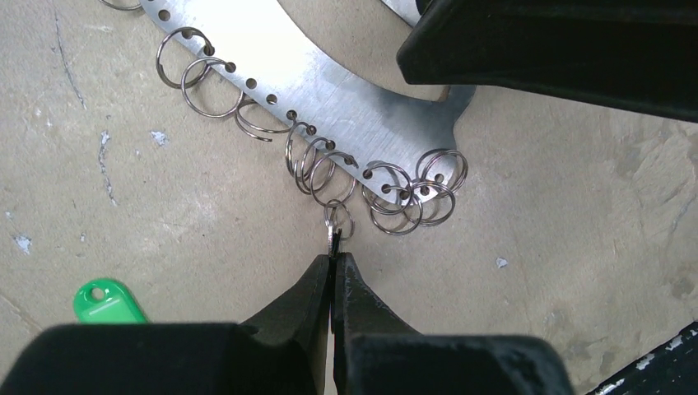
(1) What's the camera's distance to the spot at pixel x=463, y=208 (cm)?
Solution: 16.6 cm, roughly.
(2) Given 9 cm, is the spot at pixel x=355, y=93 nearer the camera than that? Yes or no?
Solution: no
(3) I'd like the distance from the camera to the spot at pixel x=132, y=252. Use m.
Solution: It's 0.150 m away.
